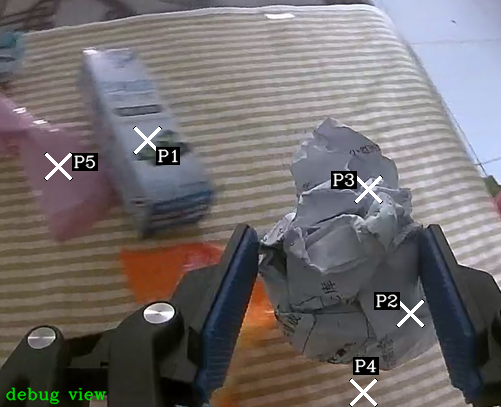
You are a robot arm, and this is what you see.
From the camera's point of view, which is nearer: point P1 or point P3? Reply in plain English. Point P3 is closest.
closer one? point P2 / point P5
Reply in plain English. That's point P2.
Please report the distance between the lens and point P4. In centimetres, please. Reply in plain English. Roughly 23.1 cm from the viewpoint.
